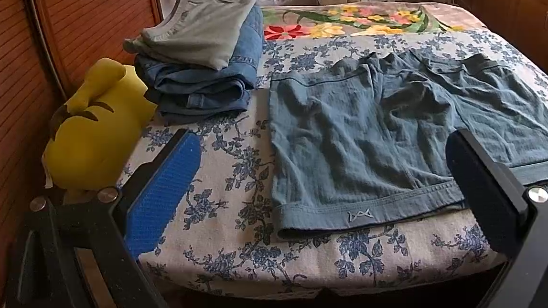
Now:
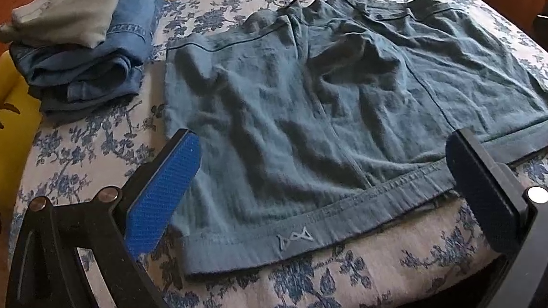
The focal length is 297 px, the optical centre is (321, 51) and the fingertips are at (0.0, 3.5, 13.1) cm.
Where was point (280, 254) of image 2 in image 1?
[348, 224]
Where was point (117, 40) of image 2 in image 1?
[237, 67]
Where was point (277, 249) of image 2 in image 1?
[346, 220]
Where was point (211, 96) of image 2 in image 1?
[307, 118]
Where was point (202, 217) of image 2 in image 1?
[296, 195]
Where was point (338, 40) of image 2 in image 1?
[405, 86]
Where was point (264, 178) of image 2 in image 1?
[343, 175]
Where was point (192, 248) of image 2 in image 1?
[288, 212]
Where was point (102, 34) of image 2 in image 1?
[226, 61]
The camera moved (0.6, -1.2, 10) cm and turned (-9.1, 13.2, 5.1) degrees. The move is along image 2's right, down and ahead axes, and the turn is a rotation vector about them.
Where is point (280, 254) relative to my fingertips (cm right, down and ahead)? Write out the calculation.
Match in image 1: (348, 224)
Lens distortion: too large to triangulate
Estimated depth ≈ 15.0 cm
Right of the camera ≈ -2.5 cm
Down from the camera ≈ 12.5 cm
Offset = (right, down, depth) - fingertips = (-2.5, 12.5, 15.0) - (0.0, 3.5, 13.1) = (-2.5, 9.0, 1.9) cm
Would the fingertips close on that exact spot? no
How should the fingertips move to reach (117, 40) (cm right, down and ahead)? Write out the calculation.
Match in image 1: (237, 67)
Lens distortion: too large to triangulate
Estimated depth ≈ 23.3 cm
Right of the camera ≈ -19.4 cm
Down from the camera ≈ -1.1 cm
Offset = (right, down, depth) - fingertips = (-19.4, -1.1, 23.3) - (0.0, 3.5, 13.1) = (-19.4, -4.6, 10.2) cm
Would the fingertips close on that exact spot? no
